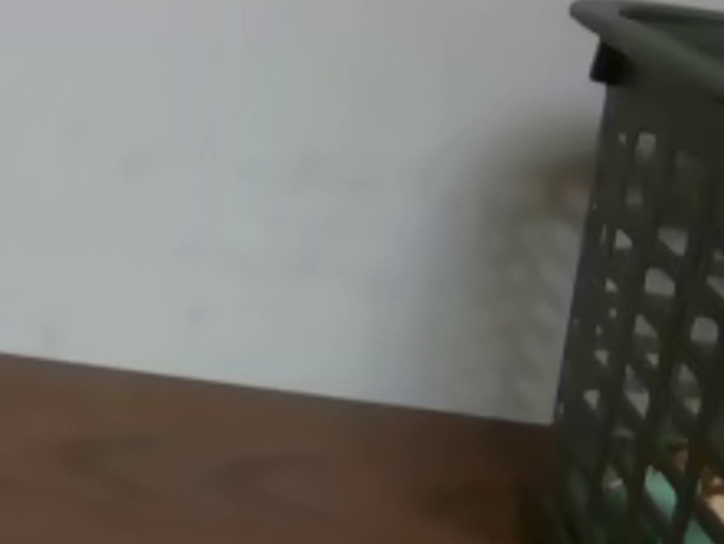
From where the picture was taken, the surface at <34, 244> is about 0.631 meters away.
When the surface at <673, 345> and the surface at <329, 24> are compared by distance to the camera, the closer is the surface at <673, 345>.
Relative to the camera, the surface at <149, 63> sits at a depth of 0.598 meters.
